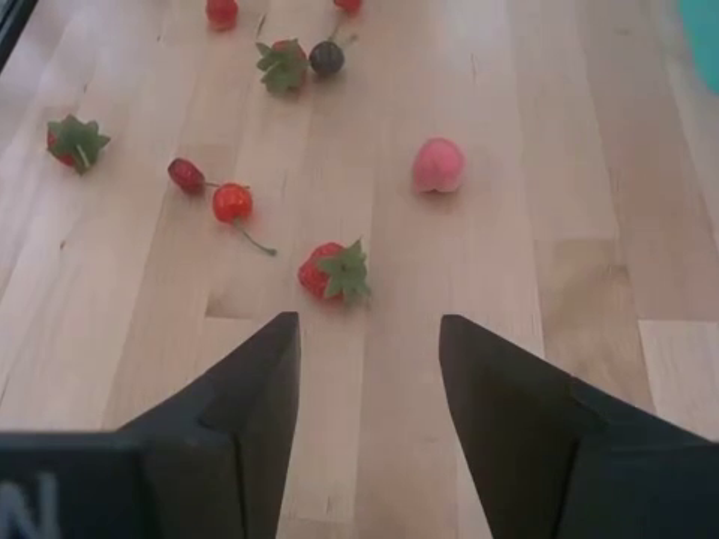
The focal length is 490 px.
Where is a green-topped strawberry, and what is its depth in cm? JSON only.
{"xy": [75, 139], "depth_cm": 33.0}
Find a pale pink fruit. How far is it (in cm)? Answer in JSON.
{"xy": [438, 163], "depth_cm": 28.2}
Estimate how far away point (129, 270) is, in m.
0.305
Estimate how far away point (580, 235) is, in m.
0.275
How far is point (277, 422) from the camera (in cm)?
8.8
